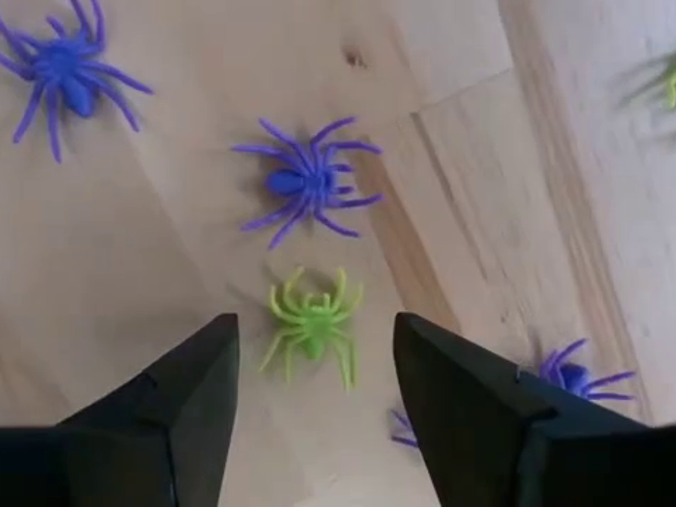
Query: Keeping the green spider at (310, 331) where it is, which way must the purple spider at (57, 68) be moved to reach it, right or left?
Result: right
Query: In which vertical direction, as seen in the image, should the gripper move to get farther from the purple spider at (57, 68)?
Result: down
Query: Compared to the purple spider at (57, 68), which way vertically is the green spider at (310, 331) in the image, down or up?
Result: down
